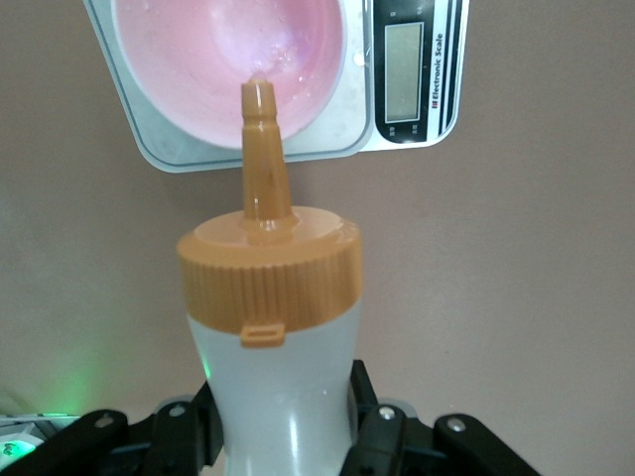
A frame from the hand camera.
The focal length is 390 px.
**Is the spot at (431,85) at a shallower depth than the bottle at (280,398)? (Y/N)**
N

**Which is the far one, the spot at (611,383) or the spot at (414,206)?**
spot at (611,383)

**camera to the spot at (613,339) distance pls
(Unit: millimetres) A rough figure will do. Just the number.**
371

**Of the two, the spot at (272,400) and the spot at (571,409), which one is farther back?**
spot at (571,409)

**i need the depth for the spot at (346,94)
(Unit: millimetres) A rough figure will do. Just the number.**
217

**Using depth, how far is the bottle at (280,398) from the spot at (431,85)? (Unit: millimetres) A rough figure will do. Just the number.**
200

